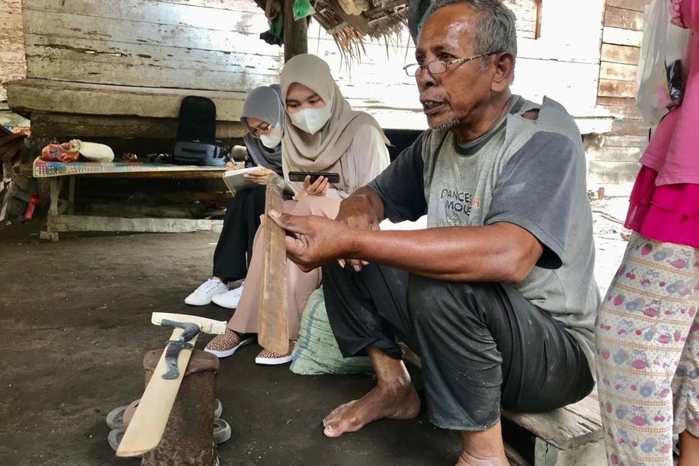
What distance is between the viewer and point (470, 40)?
1.55 metres

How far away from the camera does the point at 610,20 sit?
740cm

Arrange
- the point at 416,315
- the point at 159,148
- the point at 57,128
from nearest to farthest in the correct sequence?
the point at 416,315 < the point at 57,128 < the point at 159,148

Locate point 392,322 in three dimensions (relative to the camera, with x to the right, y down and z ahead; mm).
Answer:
(136, 286, 1801)

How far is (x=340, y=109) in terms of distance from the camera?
9.81 ft

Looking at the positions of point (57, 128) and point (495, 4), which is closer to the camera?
point (495, 4)

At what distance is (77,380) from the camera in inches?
92.1

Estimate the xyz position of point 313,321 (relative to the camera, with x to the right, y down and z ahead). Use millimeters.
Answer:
(-151, 366, 2341)

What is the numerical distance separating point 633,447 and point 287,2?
409cm

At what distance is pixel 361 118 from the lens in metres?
2.95

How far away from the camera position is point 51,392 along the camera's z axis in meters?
2.22

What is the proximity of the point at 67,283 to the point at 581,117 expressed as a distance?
647cm

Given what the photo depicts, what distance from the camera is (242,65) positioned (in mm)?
6605

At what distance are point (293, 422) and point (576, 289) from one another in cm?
105

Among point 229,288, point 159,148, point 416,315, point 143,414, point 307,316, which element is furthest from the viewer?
point 159,148

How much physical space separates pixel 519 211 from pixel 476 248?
0.15m

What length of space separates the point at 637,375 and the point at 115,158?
20.6ft

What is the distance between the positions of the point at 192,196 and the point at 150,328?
3.97m

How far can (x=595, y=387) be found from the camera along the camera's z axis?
186 centimetres

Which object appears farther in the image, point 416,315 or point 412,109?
point 412,109

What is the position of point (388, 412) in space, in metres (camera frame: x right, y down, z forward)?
(0.14, 0.62, 1.95)

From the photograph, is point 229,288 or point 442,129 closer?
point 442,129

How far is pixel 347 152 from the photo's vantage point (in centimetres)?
287
